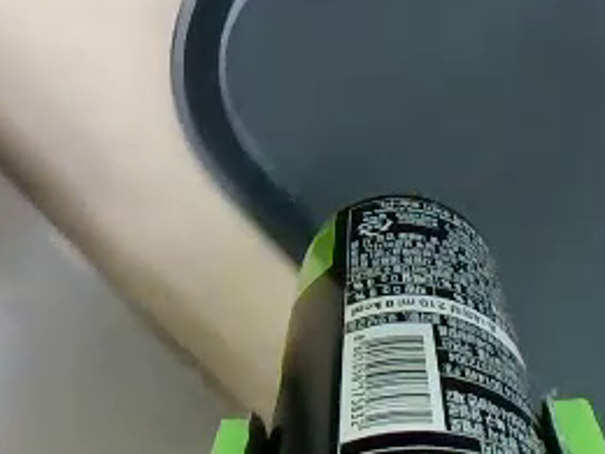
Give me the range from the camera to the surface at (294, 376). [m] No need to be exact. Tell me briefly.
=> 0.15m from the camera.
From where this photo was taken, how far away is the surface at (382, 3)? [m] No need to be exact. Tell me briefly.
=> Its depth is about 0.27m.
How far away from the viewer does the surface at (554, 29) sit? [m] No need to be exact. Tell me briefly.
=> I'd estimate 0.27m.
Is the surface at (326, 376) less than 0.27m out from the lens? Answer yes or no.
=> yes
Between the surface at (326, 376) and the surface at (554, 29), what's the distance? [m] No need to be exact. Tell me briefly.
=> Approximately 0.18m.
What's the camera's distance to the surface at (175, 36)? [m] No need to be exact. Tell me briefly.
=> It's 0.28m away.
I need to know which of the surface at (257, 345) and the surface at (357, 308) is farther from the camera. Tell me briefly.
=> That's the surface at (257, 345).
